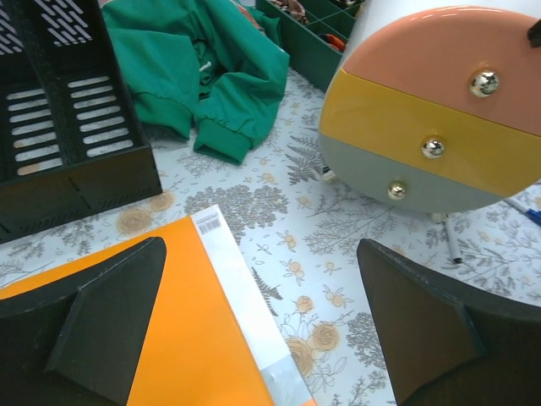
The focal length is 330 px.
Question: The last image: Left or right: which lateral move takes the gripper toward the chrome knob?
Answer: right

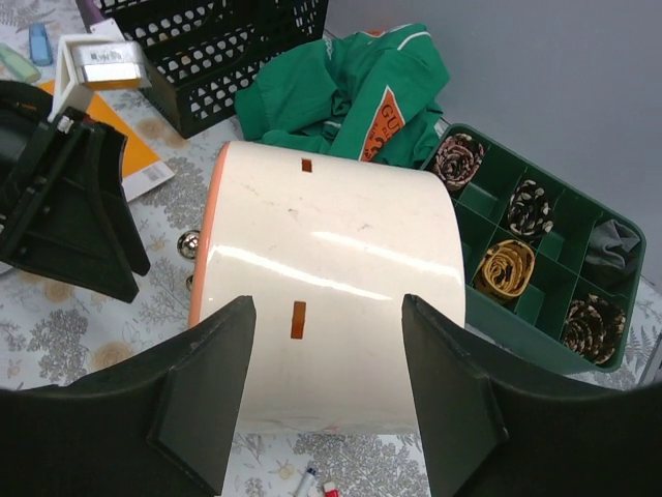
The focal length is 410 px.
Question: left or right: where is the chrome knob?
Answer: left

